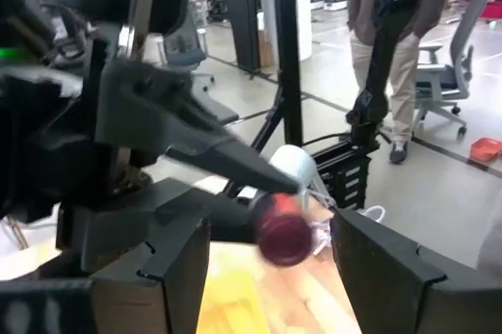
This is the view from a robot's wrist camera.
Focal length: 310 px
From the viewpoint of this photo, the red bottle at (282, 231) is 9.7 centimeters away.
